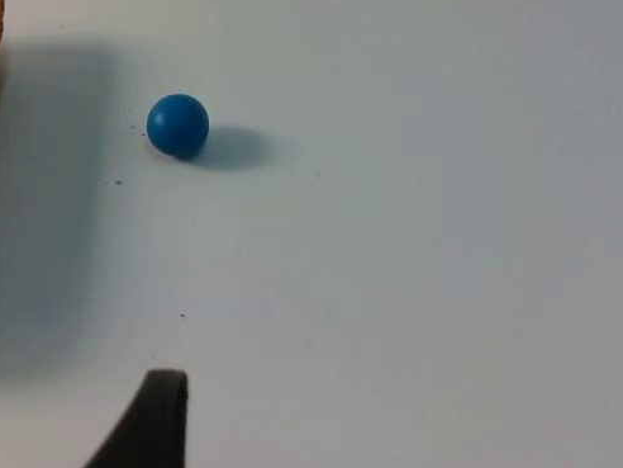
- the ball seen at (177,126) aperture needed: 4 centimeters
